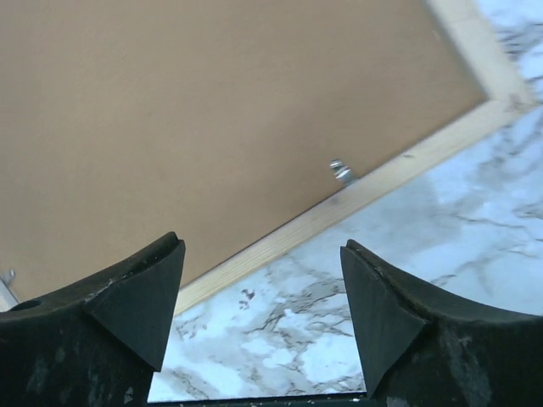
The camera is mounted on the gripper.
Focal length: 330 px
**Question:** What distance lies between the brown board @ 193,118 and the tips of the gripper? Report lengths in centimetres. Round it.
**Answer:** 13cm

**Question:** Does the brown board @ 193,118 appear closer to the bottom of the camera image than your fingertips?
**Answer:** no

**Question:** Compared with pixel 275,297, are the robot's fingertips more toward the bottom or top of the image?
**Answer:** top

